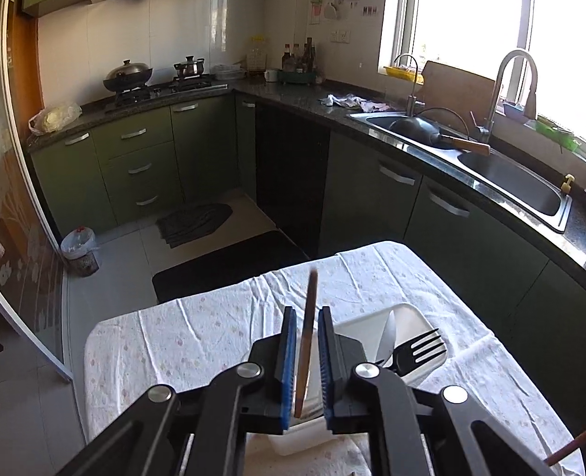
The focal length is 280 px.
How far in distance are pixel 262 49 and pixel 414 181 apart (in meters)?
1.852

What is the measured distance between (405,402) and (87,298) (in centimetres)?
166.5

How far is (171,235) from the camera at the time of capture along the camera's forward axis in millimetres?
1679

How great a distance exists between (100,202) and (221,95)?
38.01 inches

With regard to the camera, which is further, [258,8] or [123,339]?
[258,8]

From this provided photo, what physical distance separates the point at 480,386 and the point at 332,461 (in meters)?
0.230

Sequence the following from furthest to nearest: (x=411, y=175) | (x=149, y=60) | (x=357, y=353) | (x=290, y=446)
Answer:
(x=149, y=60) → (x=411, y=175) → (x=290, y=446) → (x=357, y=353)

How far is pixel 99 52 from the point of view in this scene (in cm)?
128.5

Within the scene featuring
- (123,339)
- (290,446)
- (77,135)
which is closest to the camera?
(290,446)

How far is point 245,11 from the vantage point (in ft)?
5.551

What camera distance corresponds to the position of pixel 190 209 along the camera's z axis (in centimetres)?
188.8

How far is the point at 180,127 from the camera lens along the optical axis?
1489 millimetres

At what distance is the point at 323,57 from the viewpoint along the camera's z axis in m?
1.575

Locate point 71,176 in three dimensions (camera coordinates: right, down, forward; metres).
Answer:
(-1.258, -0.358, 1.221)

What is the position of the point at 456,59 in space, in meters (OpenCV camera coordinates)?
(0.772, -0.872, 1.003)

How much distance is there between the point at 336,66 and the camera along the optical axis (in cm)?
152.8

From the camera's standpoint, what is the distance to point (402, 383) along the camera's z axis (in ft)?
0.227

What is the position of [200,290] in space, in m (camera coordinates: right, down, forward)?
(-0.462, 0.258, 1.344)

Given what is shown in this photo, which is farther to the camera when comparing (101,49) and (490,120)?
(101,49)

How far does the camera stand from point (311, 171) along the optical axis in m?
1.163

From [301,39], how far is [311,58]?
0.214 m

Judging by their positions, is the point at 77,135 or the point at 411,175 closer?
the point at 411,175

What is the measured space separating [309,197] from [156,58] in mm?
1569
